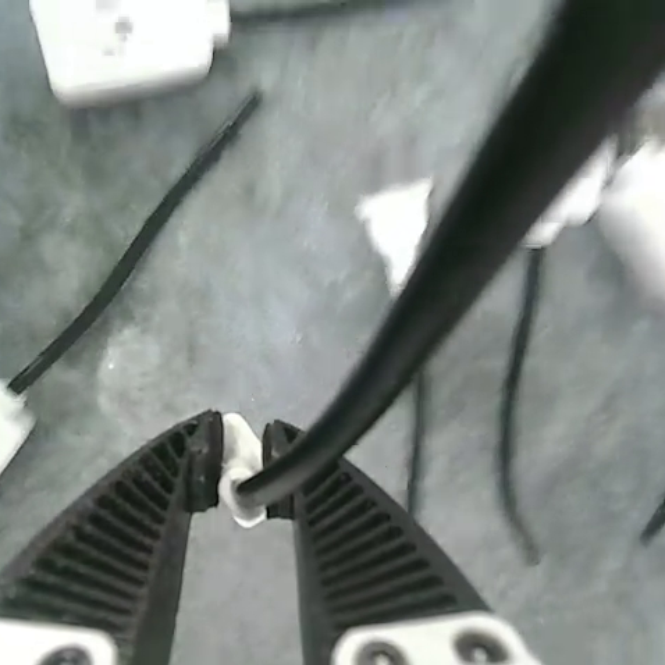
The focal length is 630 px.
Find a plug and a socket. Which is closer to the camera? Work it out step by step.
Plug: pixel (235, 457), depth: about 12.8 cm
Socket: pixel (128, 42), depth: about 18.6 cm
Compare the depths: 12.8 < 18.6
Closer: plug
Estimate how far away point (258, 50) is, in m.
0.207
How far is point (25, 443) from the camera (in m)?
0.230
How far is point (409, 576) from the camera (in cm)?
8.9
